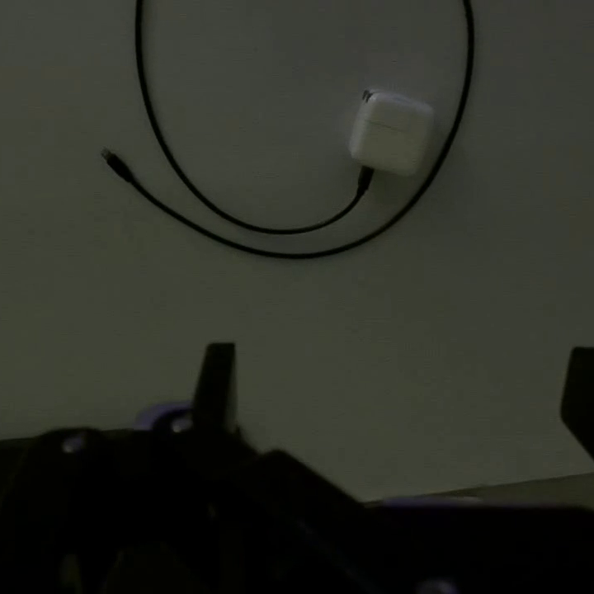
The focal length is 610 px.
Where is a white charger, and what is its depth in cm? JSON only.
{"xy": [393, 122], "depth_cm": 38.0}
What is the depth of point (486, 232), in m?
0.439
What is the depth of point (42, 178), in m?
0.413
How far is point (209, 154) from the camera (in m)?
0.409
